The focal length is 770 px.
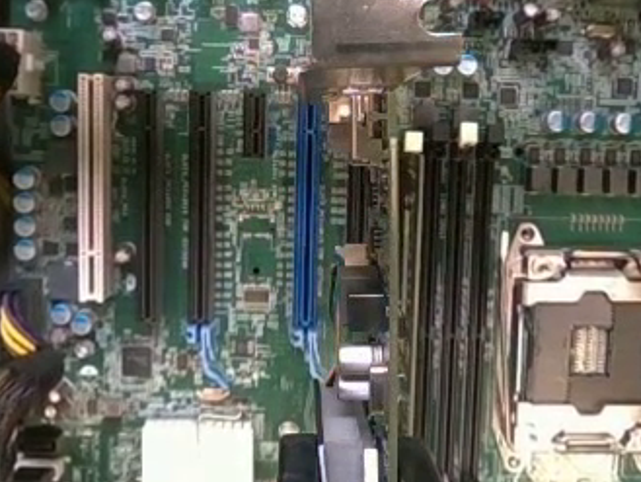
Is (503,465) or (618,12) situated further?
(503,465)

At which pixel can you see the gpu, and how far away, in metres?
[355,330], 0.167 metres

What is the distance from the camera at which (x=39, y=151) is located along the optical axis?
291 mm

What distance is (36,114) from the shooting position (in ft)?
0.95

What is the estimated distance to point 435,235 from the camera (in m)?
0.30

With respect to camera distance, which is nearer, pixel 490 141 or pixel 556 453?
pixel 490 141

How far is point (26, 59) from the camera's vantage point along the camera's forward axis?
27.4 cm

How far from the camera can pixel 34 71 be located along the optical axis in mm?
280

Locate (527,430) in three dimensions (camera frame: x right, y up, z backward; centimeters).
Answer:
(8.3, -7.6, -31.5)

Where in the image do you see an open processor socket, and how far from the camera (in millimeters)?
(593, 342), 312 millimeters

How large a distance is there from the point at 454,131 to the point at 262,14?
0.282 feet

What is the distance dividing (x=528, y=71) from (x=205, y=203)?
0.14m

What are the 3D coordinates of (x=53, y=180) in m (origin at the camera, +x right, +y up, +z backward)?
(-0.103, 0.023, -0.293)

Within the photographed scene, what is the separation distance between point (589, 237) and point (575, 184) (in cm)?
2.3

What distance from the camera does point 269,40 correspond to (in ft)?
0.96

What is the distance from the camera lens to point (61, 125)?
28.7 cm

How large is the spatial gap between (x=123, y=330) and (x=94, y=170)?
6.5cm

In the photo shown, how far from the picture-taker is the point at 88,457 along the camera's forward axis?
0.31m
